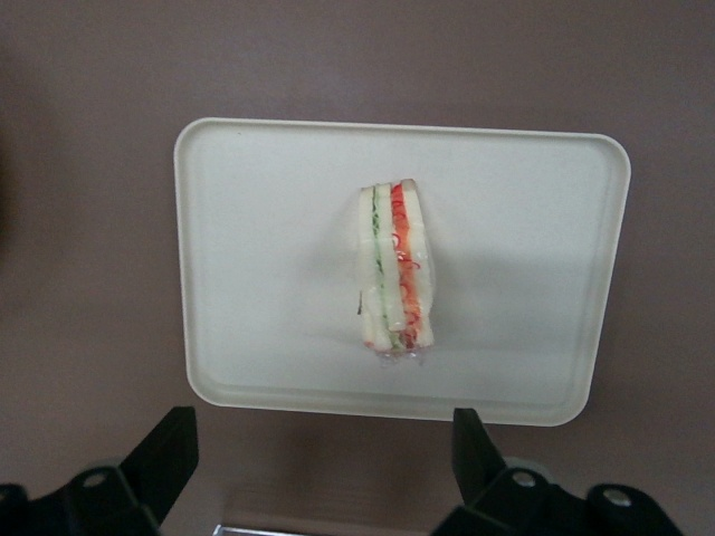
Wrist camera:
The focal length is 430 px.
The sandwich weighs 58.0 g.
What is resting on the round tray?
The tray is actually rectangular with rounded corners, and a wrapped sandwich is resting on it.

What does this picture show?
A sandwich in clear wrap sits on a pale rectangular tray on a brownish surface, with two black gripper fingers at the bottom edge.

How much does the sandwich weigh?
The sandwich weighs 58.0 g.

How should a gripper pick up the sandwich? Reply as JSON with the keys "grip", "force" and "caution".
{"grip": "close the jaws across its narrow sides", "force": "gentle", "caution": "avoid crushing the soft bread or tearing the clear wrap"}

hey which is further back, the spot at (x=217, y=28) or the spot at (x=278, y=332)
The spot at (x=278, y=332).

